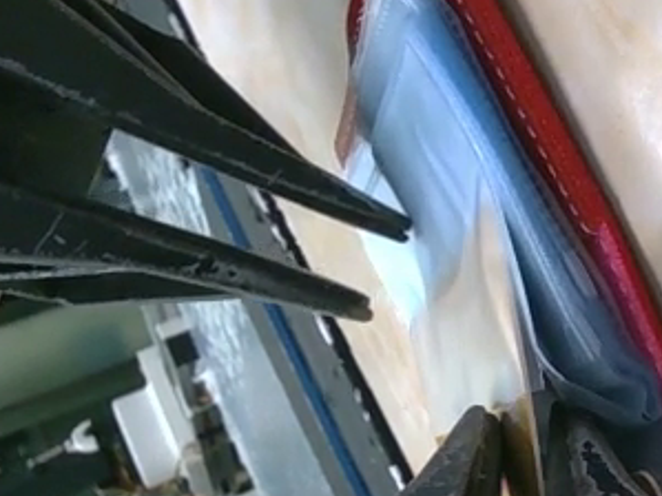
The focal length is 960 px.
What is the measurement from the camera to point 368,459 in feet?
1.168

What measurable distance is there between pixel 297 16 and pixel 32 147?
70 millimetres

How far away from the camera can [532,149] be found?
125 millimetres

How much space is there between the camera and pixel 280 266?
0.586ft

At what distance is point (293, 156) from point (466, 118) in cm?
5.2

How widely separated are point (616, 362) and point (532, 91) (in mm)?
37

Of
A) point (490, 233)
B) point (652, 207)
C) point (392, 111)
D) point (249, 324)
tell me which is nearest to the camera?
point (652, 207)

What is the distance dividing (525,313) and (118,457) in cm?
110.6

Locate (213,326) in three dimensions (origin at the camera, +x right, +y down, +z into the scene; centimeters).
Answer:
(-7.4, 5.3, 66.5)

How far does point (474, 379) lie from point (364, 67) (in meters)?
0.055

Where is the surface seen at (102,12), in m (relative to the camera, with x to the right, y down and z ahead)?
(-0.043, -0.046, 0.203)

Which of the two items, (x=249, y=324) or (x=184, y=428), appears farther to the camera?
(x=184, y=428)

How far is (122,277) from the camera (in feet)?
0.694

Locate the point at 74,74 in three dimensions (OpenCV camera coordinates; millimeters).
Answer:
(-40, -28, 171)

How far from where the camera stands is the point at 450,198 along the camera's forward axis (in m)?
0.148

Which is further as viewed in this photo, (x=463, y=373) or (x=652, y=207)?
(x=463, y=373)

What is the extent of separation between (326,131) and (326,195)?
0.075 meters

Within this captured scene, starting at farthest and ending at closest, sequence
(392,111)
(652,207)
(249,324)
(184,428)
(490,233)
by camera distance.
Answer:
(184,428) → (249,324) → (392,111) → (490,233) → (652,207)

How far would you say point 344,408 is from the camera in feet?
1.193

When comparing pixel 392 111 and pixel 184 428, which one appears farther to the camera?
pixel 184 428

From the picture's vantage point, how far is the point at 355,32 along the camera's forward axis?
0.594 ft

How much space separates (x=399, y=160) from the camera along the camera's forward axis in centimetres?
16.6

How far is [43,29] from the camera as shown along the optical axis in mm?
170
